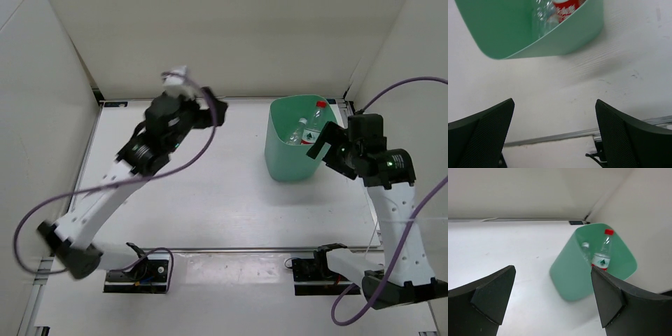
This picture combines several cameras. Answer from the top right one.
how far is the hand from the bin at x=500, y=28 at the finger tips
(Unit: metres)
0.195
